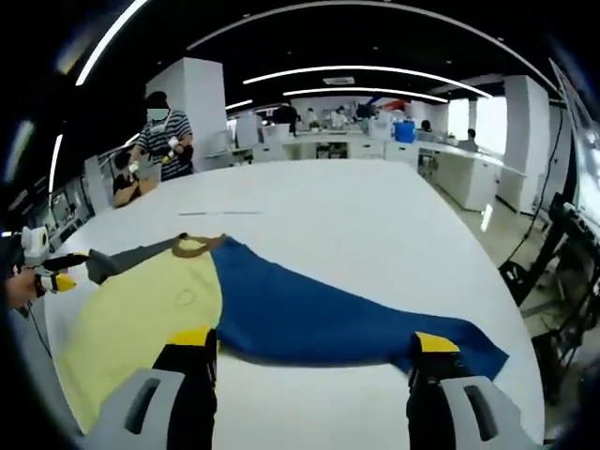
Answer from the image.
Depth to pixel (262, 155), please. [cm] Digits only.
221
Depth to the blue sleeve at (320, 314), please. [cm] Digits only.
20
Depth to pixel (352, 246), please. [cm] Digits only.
30
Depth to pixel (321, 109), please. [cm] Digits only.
533
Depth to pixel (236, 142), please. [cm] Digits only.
222
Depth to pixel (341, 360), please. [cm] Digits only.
15
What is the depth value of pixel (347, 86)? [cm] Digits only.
476
